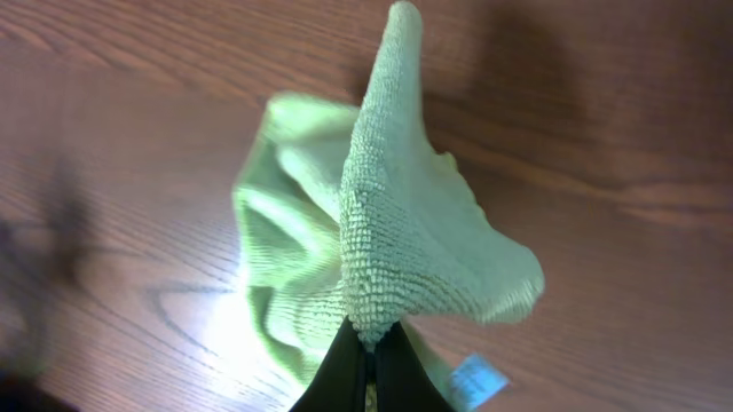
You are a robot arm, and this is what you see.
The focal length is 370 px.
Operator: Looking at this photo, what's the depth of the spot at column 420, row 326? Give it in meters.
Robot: 0.351 m.
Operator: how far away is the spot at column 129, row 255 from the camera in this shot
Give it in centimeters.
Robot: 39.1 cm.
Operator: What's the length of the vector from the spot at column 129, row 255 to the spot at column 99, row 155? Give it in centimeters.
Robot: 11.2 cm.
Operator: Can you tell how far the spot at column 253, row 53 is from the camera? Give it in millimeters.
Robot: 366 mm.
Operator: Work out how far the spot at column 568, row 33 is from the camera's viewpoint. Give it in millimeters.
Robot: 325 mm.
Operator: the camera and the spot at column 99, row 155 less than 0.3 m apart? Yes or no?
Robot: No.
